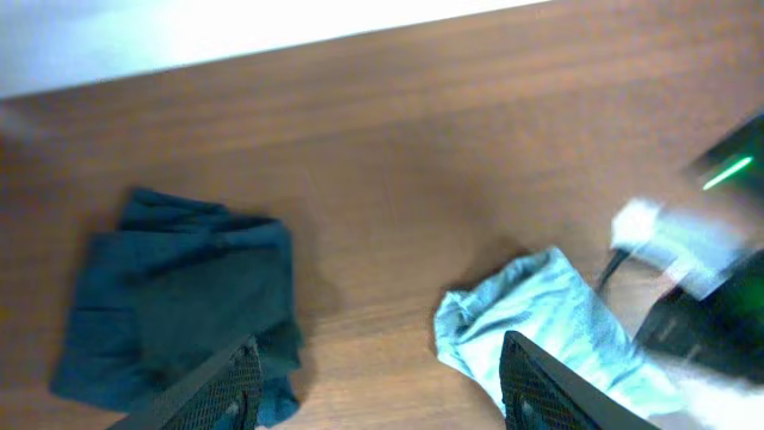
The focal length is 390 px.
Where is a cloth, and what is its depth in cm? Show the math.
Location: (184, 280)
Endpoints: (76, 288), (301, 335)
Size in the image = sqrt((301 - 76)**2 + (335 - 288)**2) = 230 px
Actual size ~ 28.0 cm
Depth = focal length * actual size / size in the image = 390 * 28.0 / 230 = 47.5 cm
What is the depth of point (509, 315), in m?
0.44
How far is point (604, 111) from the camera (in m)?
0.52
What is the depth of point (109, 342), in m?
0.45
